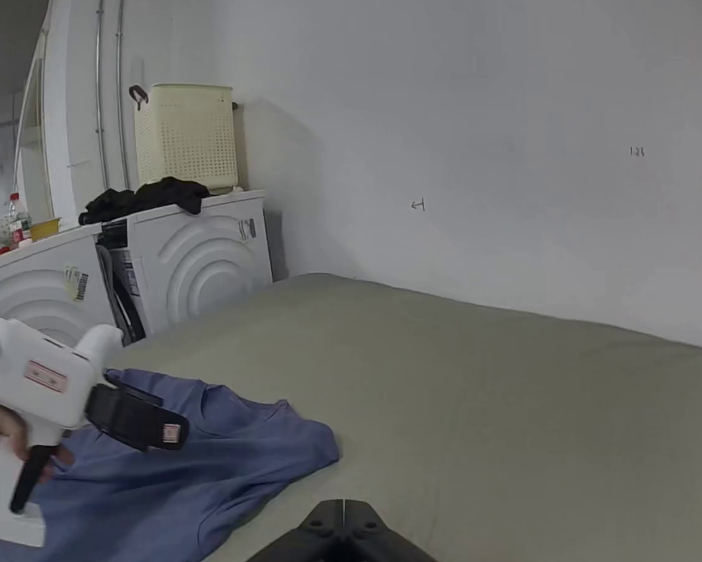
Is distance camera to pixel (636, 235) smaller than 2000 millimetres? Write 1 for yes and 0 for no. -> 1
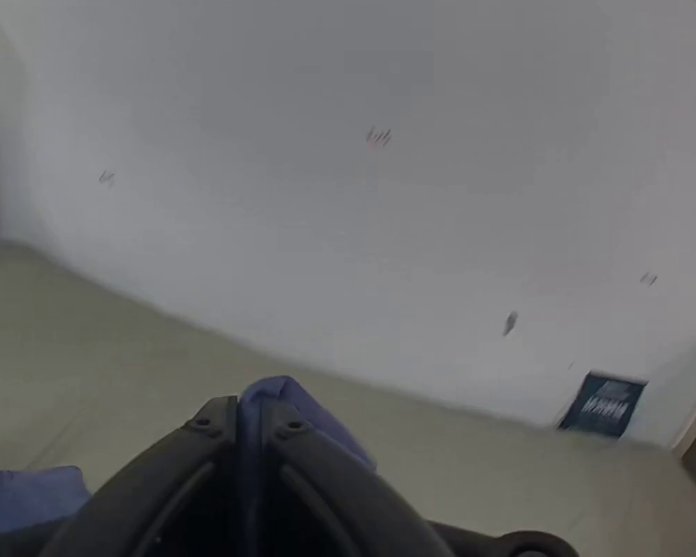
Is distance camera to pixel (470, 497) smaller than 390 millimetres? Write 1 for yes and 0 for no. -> 0
